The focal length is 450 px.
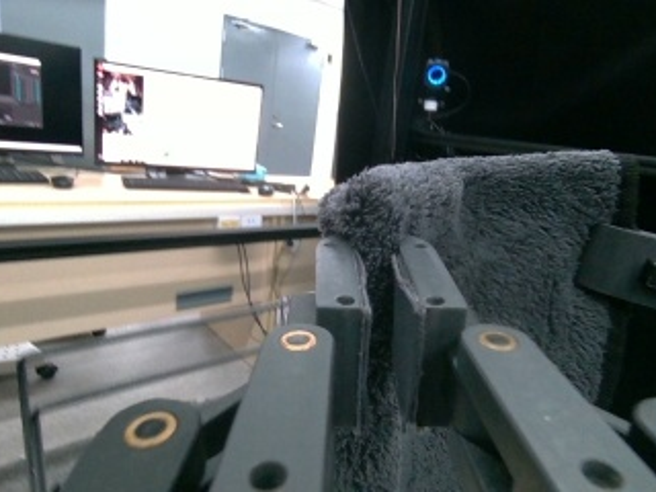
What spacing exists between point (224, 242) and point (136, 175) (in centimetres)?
64.0

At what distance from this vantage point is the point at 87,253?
3.188 feet

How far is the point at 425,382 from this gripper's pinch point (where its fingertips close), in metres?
0.041

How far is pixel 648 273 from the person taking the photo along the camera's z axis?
14.8cm

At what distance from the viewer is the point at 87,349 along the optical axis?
179.8 cm

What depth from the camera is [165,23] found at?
4.002 metres

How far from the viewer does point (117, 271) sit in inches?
53.59

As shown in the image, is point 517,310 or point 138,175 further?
point 138,175

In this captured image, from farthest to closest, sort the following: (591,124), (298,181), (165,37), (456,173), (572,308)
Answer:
(165,37) → (298,181) → (591,124) → (572,308) → (456,173)

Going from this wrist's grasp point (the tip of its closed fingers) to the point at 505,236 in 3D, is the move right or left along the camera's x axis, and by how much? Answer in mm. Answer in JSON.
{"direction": "right", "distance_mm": 51}

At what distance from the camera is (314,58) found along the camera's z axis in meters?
5.155

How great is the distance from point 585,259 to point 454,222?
0.058m

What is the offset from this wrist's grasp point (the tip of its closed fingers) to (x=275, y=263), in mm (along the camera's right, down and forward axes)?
(-210, 60, 1594)

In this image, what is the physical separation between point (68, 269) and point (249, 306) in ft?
2.123

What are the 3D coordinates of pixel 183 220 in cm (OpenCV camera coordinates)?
(-46.0, -8.2, 140.9)

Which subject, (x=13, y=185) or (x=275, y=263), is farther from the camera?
(x=275, y=263)

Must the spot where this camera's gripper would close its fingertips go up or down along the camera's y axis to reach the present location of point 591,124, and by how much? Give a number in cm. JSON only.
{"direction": "up", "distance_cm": 32.0}

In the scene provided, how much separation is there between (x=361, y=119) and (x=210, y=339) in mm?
1224

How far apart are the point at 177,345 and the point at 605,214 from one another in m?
1.993

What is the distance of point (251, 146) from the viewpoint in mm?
1843

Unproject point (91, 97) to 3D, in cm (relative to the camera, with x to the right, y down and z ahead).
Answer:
(-82.0, -51.5, 152.0)

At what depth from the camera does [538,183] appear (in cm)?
15.5

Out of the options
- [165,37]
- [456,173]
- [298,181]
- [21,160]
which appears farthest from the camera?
[165,37]

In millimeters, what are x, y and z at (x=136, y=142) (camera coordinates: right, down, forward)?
(-691, -374, 1590)

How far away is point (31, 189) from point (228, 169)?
733 mm

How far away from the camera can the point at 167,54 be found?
13.380 ft

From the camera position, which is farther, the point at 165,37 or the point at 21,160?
the point at 165,37
